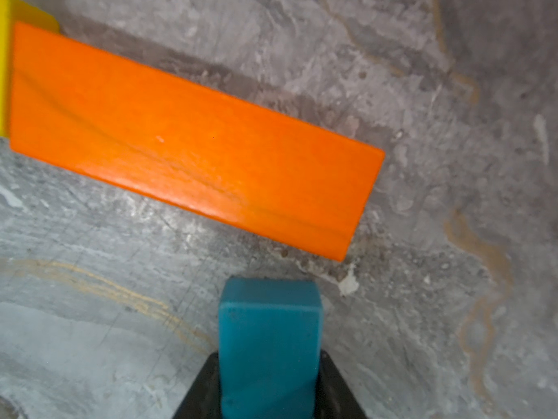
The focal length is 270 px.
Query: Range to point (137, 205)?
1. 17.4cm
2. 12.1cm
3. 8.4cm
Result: 3. 8.4cm
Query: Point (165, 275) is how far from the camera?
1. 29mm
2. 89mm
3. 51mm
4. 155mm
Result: 2. 89mm
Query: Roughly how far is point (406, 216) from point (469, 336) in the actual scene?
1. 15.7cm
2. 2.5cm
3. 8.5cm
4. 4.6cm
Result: 4. 4.6cm
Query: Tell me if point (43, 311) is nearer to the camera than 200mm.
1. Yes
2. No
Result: 1. Yes
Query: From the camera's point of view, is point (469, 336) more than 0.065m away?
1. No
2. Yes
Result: 2. Yes
